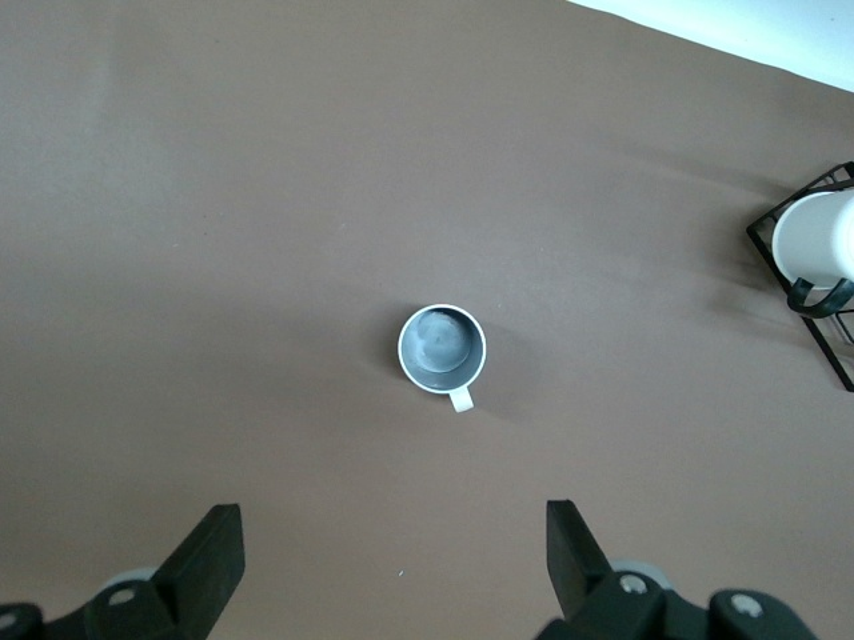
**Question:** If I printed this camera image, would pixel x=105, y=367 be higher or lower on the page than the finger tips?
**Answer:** higher

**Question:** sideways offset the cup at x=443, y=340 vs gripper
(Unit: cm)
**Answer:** 2.9 cm to the right

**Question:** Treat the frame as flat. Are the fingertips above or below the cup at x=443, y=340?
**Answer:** below

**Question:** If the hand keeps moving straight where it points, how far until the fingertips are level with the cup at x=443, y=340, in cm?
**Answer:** approximately 40.4 cm

